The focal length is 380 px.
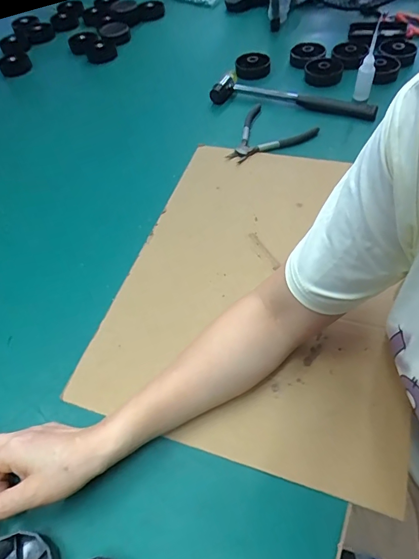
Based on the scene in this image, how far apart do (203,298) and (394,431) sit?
24.0cm

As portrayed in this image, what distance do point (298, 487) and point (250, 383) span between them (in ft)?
0.319

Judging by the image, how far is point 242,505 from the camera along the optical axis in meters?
0.338

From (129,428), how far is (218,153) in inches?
16.61

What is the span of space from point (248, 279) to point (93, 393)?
215 mm

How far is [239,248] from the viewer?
0.495 metres

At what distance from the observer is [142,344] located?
1.450 feet

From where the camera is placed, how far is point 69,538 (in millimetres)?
334

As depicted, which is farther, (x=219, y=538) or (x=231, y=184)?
(x=231, y=184)

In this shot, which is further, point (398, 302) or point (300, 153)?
point (300, 153)

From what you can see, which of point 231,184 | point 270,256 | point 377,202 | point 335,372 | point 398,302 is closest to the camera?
point 377,202

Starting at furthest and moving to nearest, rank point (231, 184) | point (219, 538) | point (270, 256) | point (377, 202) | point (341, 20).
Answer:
point (341, 20) → point (231, 184) → point (270, 256) → point (219, 538) → point (377, 202)

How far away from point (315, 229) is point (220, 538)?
10.76 inches

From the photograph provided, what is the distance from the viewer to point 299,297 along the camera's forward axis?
0.341 m

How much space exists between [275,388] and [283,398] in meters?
0.013

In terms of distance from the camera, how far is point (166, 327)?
45.0 centimetres

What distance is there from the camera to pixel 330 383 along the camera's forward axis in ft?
1.269

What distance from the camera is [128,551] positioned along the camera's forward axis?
1.069 ft

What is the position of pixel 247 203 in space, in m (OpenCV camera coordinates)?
(0.053, -0.106, 0.539)

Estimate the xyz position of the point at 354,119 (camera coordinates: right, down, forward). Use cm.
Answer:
(22.9, -25.1, 60.3)

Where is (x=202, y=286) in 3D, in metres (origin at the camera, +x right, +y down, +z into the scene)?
(-0.008, 0.009, 0.474)

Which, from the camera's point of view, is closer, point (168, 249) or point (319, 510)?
point (319, 510)

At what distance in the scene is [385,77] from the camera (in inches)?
25.71
